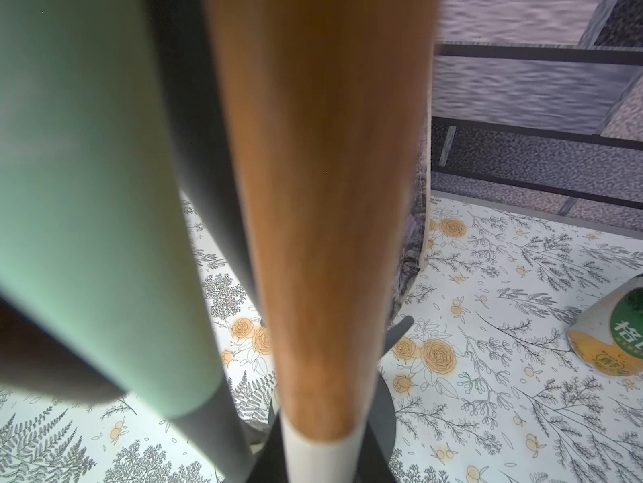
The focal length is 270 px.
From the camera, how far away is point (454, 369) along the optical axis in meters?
0.323

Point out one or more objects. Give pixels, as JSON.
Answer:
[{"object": "green-gold can", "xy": [636, 329]}]

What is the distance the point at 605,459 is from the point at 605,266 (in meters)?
0.243

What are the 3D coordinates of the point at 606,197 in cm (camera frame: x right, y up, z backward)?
(44.9, 6.4, -43.4)

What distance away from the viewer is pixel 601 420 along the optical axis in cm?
28.4

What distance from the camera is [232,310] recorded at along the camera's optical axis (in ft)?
1.281

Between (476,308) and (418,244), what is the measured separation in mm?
108

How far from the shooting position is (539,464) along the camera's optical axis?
267mm

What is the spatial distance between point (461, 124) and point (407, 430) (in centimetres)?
41.9

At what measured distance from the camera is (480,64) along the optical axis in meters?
0.385

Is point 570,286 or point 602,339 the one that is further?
point 570,286

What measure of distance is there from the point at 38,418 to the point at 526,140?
75.7 centimetres

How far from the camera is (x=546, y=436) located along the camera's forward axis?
11.01 inches

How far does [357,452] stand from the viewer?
0.063 meters

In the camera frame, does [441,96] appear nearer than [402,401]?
No

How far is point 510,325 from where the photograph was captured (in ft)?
1.151

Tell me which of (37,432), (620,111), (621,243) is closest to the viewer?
(37,432)

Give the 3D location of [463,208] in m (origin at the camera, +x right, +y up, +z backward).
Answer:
(0.247, 0.053, -0.477)
